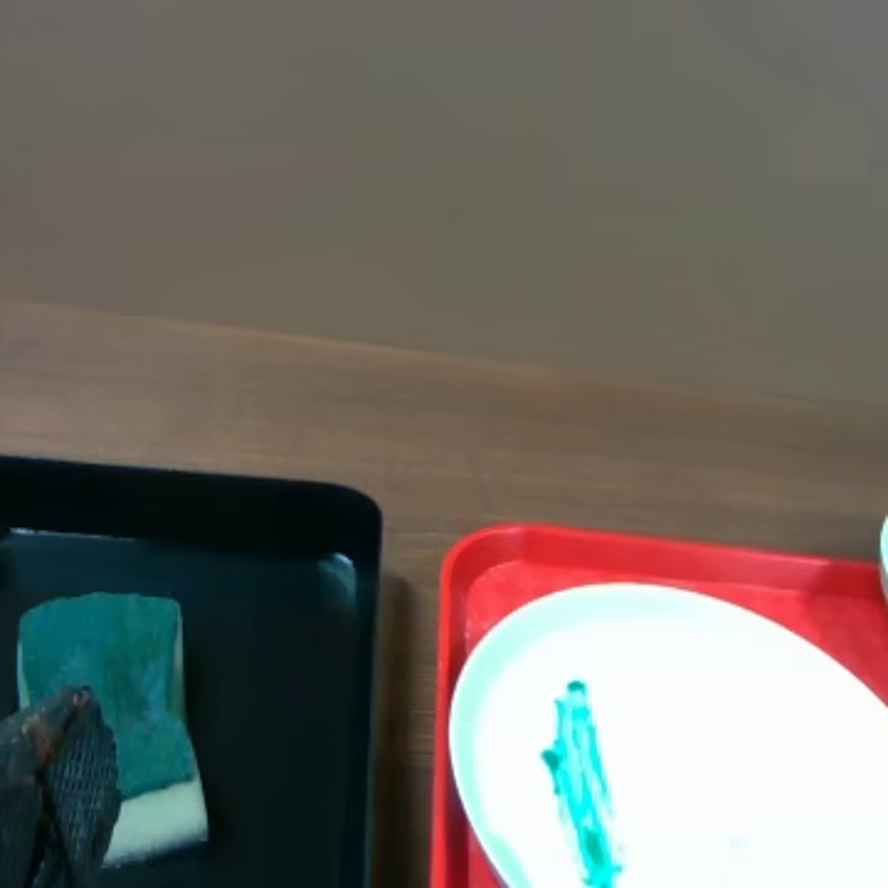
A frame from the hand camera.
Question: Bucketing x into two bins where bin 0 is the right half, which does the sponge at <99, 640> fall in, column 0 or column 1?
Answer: column 1

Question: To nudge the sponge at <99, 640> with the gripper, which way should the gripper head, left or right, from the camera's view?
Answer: left

